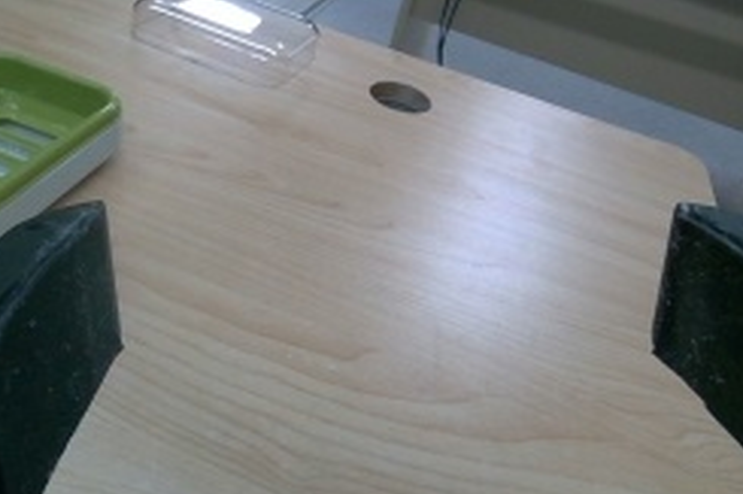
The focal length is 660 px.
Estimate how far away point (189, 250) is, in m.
0.328
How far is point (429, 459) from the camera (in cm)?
26.2
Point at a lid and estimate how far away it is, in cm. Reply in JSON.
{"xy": [228, 31], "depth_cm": 49.0}
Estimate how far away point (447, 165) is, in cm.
44.6
